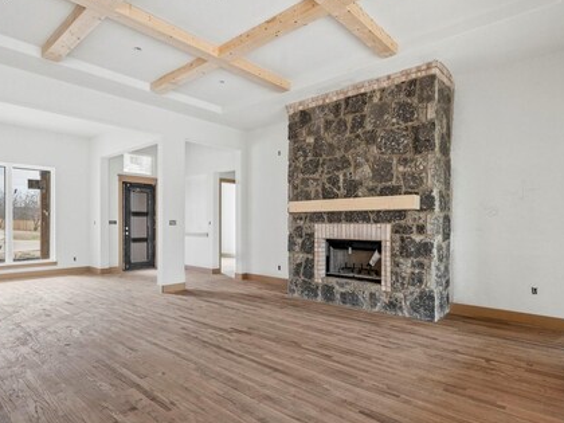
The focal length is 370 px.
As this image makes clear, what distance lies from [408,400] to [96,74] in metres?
5.03

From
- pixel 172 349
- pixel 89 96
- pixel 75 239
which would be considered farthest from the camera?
pixel 75 239

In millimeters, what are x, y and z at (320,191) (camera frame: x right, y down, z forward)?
(580, -294, 5528)

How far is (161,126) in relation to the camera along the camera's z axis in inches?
240

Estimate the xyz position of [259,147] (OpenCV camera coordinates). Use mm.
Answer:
(-440, -1277, 7374)

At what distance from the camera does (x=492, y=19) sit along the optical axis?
3.56 metres

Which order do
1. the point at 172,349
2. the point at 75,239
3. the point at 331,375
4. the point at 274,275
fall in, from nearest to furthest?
1. the point at 331,375
2. the point at 172,349
3. the point at 274,275
4. the point at 75,239

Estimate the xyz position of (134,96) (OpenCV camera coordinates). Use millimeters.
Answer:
(-2194, -1714, 5532)

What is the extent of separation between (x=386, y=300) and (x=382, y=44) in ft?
9.87

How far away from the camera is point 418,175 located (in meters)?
4.48

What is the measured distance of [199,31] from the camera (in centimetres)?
399

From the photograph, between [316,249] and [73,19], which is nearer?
[73,19]

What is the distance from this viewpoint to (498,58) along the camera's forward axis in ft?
14.2

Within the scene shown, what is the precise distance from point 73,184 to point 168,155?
146 inches

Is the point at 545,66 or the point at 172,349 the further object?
the point at 545,66

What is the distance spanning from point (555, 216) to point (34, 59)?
245 inches

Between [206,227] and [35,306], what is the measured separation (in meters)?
4.08

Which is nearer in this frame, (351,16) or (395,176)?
(351,16)

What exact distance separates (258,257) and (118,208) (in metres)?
3.86

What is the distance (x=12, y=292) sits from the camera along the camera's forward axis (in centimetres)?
611

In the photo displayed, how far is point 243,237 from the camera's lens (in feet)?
24.5

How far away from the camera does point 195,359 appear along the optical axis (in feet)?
10.0

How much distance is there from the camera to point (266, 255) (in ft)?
23.4
